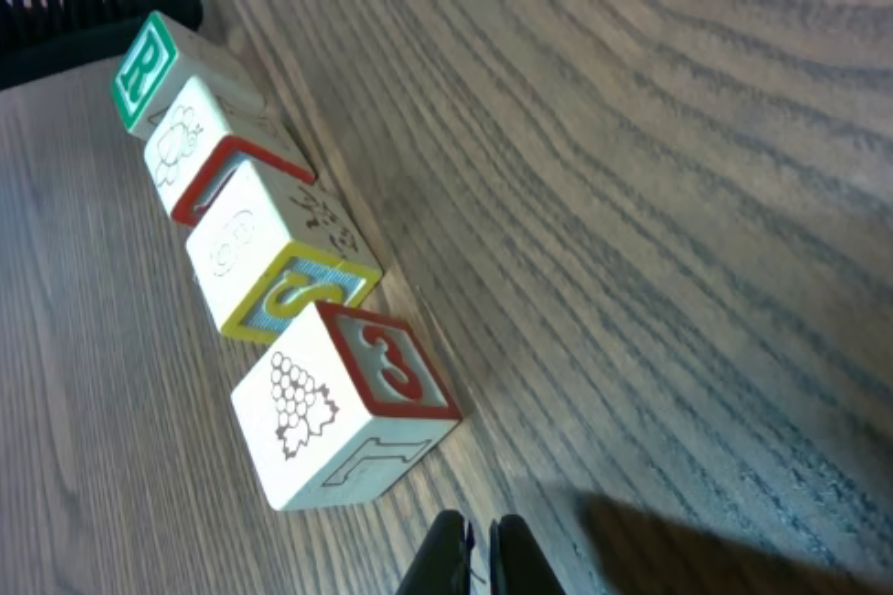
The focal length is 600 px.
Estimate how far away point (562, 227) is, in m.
0.125
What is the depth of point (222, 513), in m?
0.169
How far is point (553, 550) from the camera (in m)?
0.113
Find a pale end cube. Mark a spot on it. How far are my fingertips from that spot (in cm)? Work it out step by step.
Where the fingertips would meet: at (494, 545), depth ≈ 9.5 cm
Pale end cube: at (344, 409), depth ≈ 10.9 cm
Forward = object depth - fingertip depth = 10.9 - 9.5 = 1.4 cm
Right of the fingertips ≈ -2.7 cm
Down from the fingertips ≈ -2.0 cm
Total distance = √(forward² + right² + down²) = √(1.4² + (-2.7)² + (-2.0)²) = 3.6 cm
